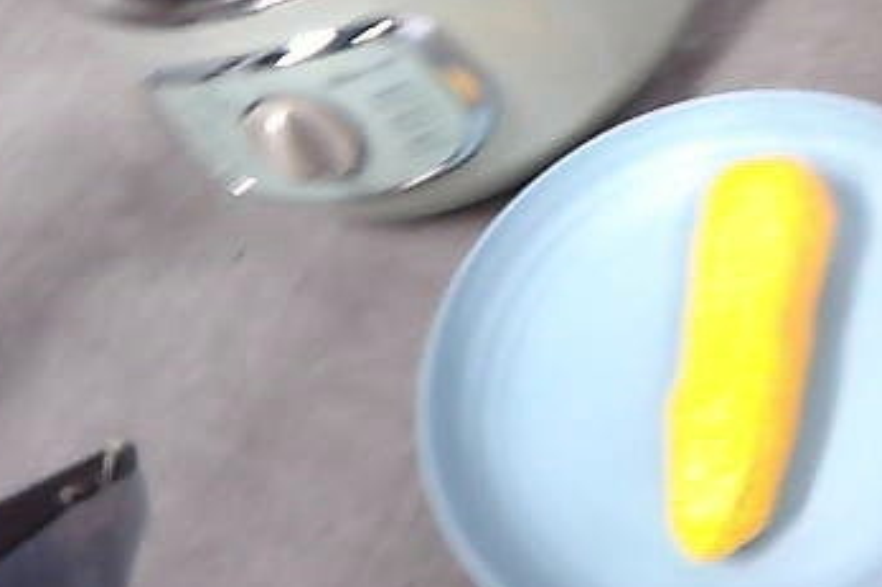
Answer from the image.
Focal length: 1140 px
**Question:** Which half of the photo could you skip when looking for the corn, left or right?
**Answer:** Left.

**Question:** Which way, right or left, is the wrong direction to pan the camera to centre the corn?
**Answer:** Left.

